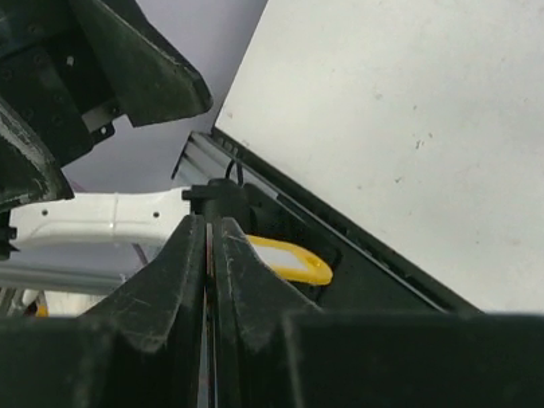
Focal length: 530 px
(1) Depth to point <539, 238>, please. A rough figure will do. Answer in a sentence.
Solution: That's 464 millimetres.
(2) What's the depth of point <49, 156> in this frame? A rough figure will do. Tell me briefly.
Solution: Maybe 150 millimetres.
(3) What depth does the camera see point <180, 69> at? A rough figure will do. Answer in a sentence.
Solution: It's about 168 millimetres away.
